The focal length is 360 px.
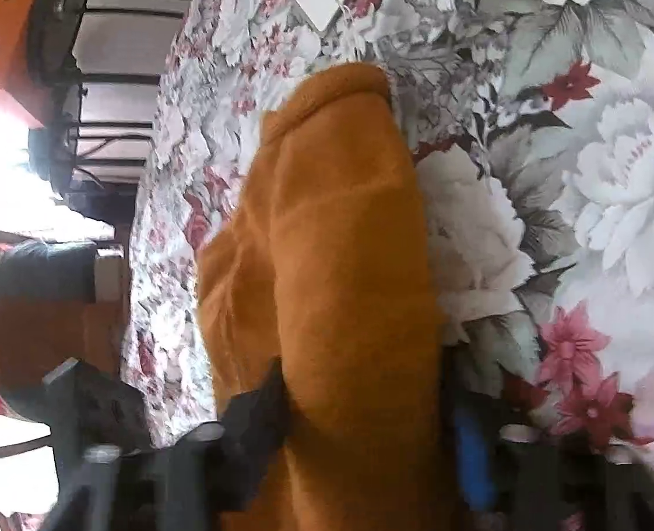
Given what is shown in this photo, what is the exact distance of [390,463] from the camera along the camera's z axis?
9.2 centimetres

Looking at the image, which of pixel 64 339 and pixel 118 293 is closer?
pixel 64 339

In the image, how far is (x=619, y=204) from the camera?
0.065 metres

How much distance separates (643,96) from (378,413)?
0.112 meters

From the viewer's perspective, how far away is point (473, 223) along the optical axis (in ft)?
0.351

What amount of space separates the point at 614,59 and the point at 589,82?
0.037 feet

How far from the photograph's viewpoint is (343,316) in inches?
3.85

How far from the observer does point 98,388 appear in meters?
0.178

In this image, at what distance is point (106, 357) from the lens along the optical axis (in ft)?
2.348

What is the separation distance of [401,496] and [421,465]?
12 mm

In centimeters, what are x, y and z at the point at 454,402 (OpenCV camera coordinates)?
(3.4, 3.8, 8.8)

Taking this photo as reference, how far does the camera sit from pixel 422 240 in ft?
0.351

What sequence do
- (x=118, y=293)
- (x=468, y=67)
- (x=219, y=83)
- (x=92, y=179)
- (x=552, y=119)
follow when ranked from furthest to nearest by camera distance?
(x=92, y=179) > (x=118, y=293) > (x=219, y=83) > (x=468, y=67) > (x=552, y=119)

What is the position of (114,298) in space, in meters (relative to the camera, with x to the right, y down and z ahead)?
(-0.516, 0.076, 0.754)

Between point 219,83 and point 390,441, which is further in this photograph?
point 219,83

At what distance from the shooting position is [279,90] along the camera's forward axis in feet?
0.715

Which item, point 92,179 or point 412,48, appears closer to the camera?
point 412,48

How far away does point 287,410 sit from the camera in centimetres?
10.3

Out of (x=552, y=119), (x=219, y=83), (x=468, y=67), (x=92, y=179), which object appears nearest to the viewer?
(x=552, y=119)

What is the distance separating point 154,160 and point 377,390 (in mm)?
490

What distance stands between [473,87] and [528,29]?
30mm

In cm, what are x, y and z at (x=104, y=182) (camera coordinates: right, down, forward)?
(-79.3, -29.3, 106.8)

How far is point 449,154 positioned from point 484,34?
0.158ft
